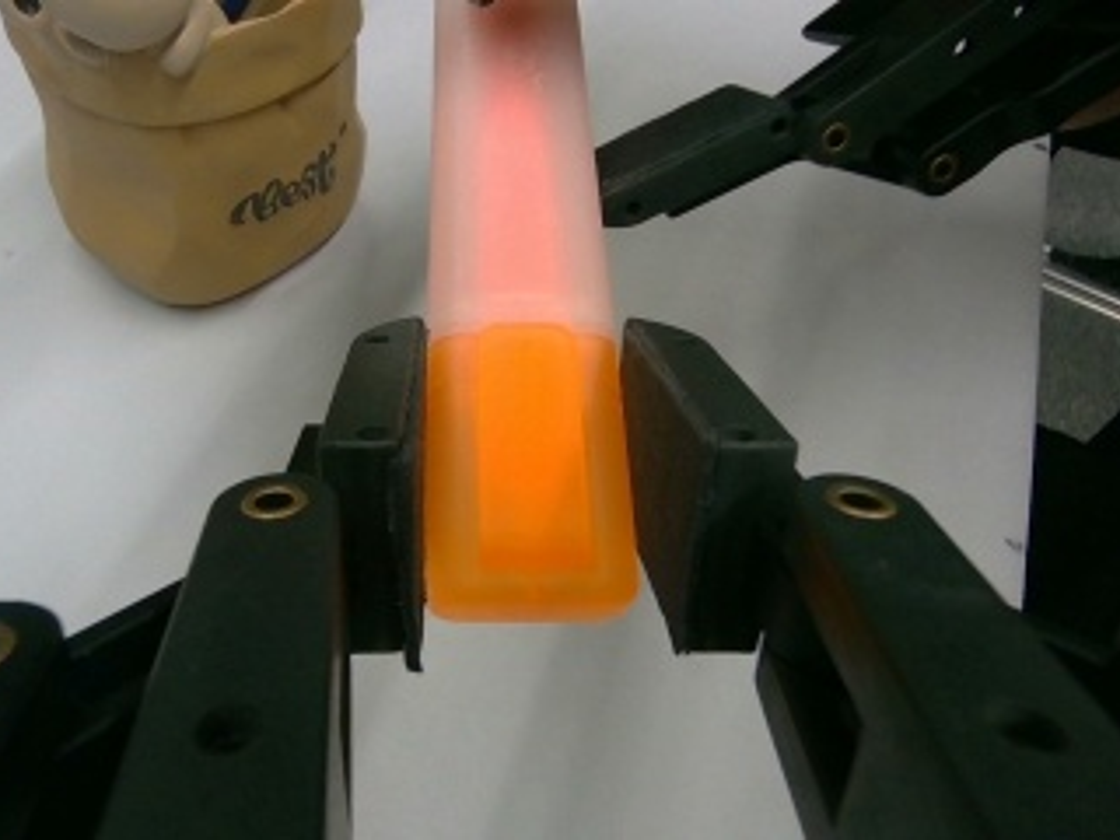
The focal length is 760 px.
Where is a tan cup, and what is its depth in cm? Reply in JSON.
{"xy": [208, 162], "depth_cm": 17.2}
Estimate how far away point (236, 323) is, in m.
0.21
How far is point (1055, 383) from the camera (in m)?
1.06
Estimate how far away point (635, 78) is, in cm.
28.5
